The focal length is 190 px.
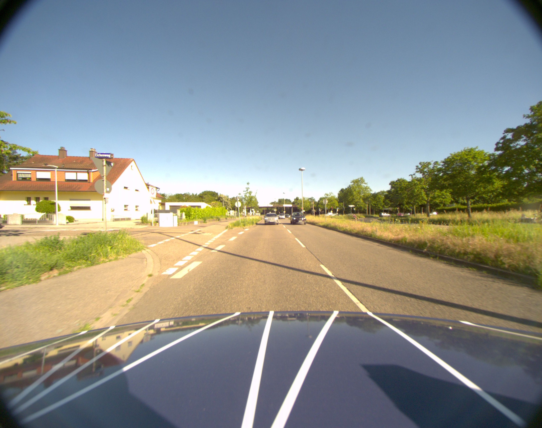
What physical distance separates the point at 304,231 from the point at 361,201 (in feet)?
174

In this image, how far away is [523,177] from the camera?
19.3 meters

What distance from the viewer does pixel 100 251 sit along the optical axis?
566cm

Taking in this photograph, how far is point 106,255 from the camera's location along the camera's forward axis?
570cm

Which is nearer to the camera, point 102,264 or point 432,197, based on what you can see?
point 102,264

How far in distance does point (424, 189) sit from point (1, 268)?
50.7m

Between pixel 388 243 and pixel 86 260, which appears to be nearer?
pixel 86 260

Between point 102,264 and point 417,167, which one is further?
point 417,167

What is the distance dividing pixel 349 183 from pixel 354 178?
2334 mm

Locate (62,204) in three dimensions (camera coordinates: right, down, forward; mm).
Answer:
(-21373, -1208, 19392)

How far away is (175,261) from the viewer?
6.35 meters

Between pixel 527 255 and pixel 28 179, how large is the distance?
112 feet

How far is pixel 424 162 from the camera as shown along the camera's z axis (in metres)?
36.6

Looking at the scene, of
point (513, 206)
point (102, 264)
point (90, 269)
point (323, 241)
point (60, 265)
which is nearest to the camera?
point (60, 265)

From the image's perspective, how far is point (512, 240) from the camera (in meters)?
5.71

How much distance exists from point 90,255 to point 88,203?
2025 cm

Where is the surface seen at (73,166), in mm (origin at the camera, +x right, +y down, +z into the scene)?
(-21609, -5384, 20742)

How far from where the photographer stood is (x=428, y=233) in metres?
8.87

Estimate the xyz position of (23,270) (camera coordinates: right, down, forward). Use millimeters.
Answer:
(-5313, 1163, 4076)

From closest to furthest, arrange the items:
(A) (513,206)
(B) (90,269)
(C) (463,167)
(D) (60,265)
(D) (60,265)
(B) (90,269)
(C) (463,167)
(A) (513,206)

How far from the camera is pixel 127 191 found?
22760 millimetres

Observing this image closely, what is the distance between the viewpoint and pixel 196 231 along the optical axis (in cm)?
1483

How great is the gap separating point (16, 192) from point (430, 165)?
57660 mm
